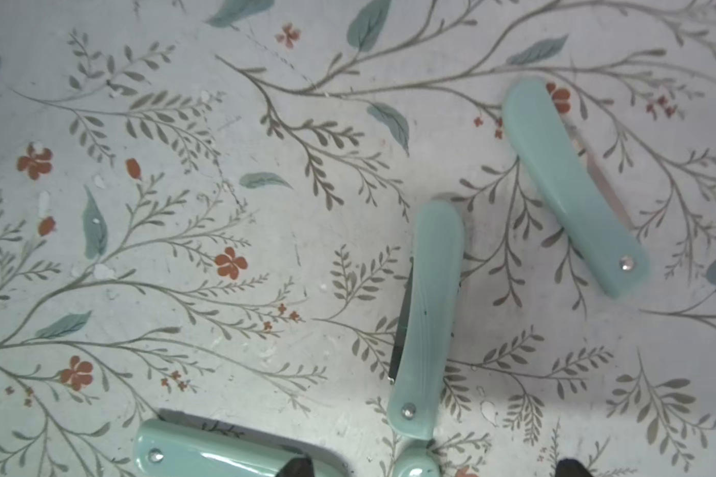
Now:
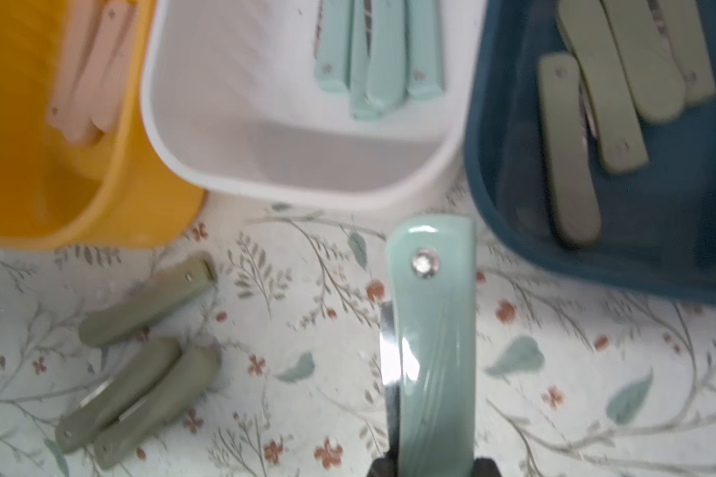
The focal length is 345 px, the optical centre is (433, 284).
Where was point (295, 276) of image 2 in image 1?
out of view
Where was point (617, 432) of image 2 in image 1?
[360, 58]
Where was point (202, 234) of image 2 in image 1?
out of view
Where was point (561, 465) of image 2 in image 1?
[304, 107]
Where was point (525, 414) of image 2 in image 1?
[259, 59]
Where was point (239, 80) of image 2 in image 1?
out of view
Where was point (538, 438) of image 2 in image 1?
[276, 83]
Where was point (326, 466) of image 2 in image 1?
[32, 175]
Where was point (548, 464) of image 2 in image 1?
[290, 109]
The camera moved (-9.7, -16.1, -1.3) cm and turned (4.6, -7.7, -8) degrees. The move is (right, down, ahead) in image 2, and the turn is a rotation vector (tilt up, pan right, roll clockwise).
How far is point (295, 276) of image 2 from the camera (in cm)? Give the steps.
Match in image 1: out of view, so can't triangulate
Depth by eye ~ 21.9 cm
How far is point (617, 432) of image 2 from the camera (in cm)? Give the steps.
Match in image 1: (360, 58)
Lens distortion: small, but non-square pixels can throw off triangulation
Depth by eye ~ 18.3 cm
